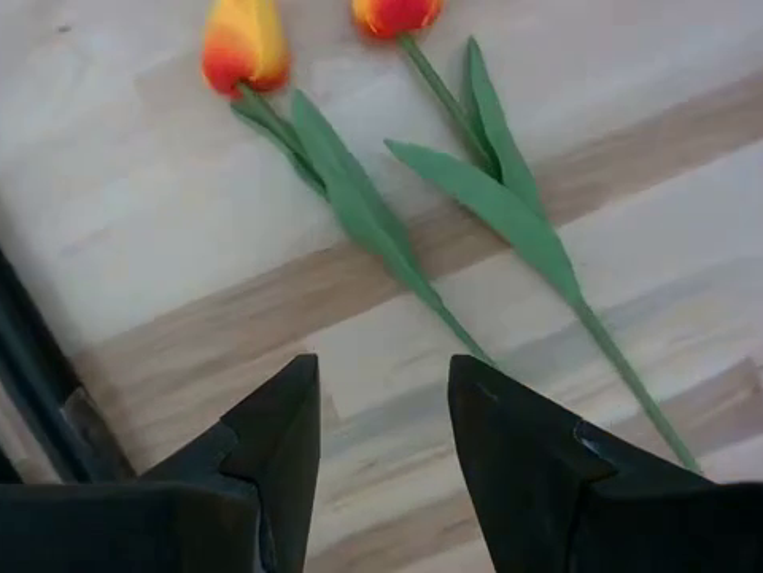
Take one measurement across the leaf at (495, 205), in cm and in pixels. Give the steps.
Physical size ~ 1.6 cm
Opposite edges: (484, 220), (509, 189)
Size in pixels = sqrt((509 - 484)**2 + (220 - 189)**2) = 40 px
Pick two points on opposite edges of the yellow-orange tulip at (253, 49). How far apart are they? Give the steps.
Physical size ~ 3.2 cm
Opposite edges: (204, 49), (286, 49)
Size in pixels = 286 - 204 = 82 px
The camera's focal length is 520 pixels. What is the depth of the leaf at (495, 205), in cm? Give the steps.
Distance from the camera = focal length * physical size / size in pixels = 520 * 1.6 / 40 = 20.8 cm
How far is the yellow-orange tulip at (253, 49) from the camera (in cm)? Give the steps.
Distance from the camera = focal length * physical size / size in pixels = 520 * 3.2 / 82 = 20.3 cm
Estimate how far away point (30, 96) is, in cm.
21.7
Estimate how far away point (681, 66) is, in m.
0.209
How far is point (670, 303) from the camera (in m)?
0.230
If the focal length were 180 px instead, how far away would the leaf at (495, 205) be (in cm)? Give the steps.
Distance from the camera = focal length * physical size / size in pixels = 180 * 1.6 / 40 = 7.2 cm
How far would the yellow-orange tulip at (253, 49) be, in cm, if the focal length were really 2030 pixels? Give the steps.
Distance from the camera = focal length * physical size / size in pixels = 2030 * 3.2 / 82 = 79.2 cm
